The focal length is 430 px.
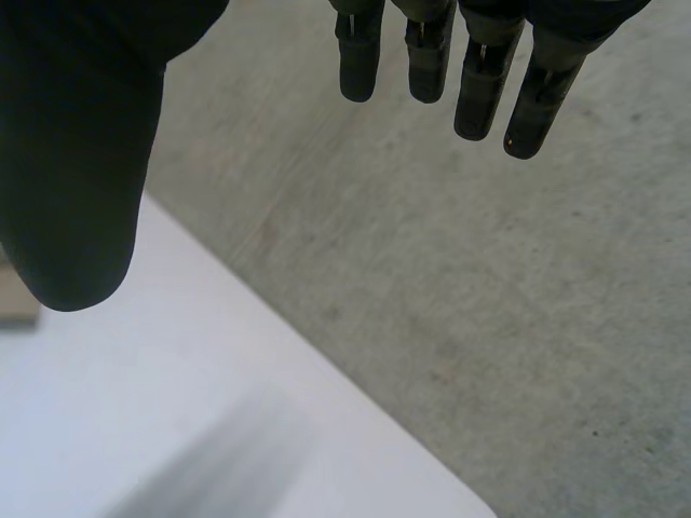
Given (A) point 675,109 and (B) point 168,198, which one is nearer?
(A) point 675,109

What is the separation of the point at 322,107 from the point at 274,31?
0.517ft

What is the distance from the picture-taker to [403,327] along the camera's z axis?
711 millimetres

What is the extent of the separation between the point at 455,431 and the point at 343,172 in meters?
0.468

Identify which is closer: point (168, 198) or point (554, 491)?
point (554, 491)

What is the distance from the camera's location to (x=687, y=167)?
573 millimetres

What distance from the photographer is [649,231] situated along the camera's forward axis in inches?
23.36

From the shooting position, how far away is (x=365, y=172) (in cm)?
70.5

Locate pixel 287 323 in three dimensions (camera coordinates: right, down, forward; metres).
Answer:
(-0.097, 0.122, 0.766)

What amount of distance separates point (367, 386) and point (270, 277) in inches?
10.14

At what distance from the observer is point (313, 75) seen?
0.713 meters

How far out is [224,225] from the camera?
2.584 feet

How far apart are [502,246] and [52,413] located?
594 millimetres

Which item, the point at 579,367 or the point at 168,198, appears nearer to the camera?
the point at 579,367

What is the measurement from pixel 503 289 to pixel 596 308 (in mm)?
132

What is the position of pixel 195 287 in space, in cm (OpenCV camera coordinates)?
(-22.9, 5.1, 66.8)

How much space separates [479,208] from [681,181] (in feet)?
0.873

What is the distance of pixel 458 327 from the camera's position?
0.684 metres

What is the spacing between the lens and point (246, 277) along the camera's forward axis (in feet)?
2.571

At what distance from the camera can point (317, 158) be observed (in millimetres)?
725

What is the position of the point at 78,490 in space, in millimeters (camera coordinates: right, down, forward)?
(-200, 179, 320)
